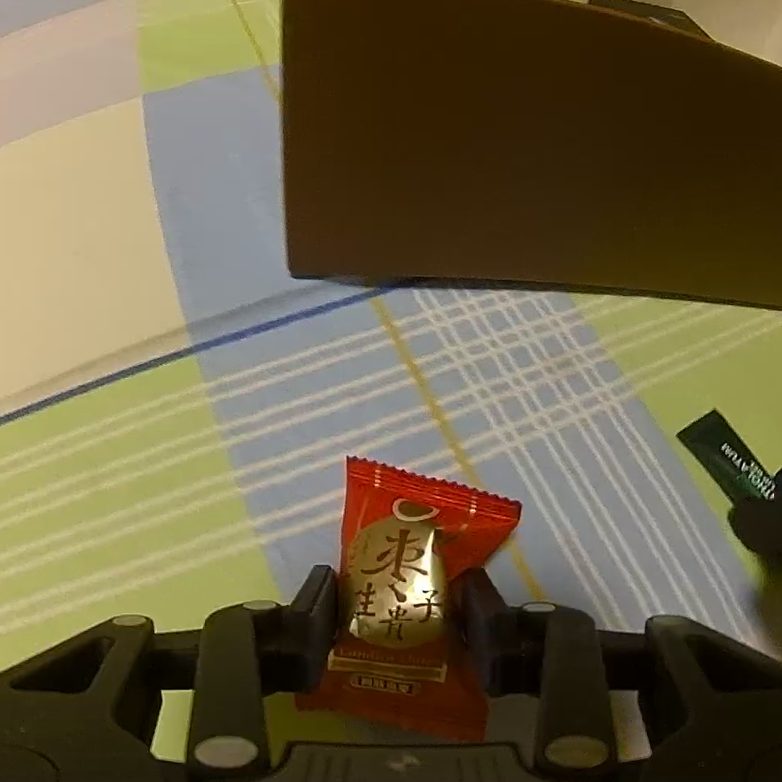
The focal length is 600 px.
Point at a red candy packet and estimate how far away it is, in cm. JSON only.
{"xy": [400, 667], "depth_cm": 14.4}
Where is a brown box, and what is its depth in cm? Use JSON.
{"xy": [476, 123], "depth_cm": 15.3}
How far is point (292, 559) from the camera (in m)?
0.171
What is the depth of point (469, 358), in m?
0.213
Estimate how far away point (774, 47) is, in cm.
32.0
